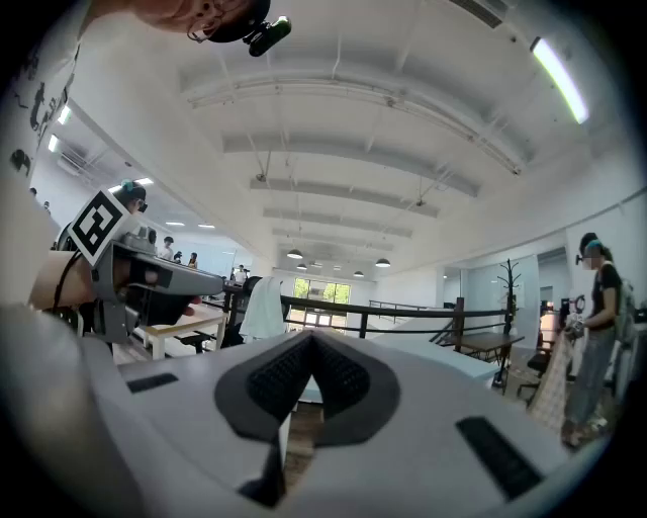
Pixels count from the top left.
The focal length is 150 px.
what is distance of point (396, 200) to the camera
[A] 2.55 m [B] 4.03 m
[B] 4.03 m
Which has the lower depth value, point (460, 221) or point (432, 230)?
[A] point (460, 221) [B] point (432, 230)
[A] point (460, 221)
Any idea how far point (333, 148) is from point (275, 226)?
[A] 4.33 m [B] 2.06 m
[A] 4.33 m
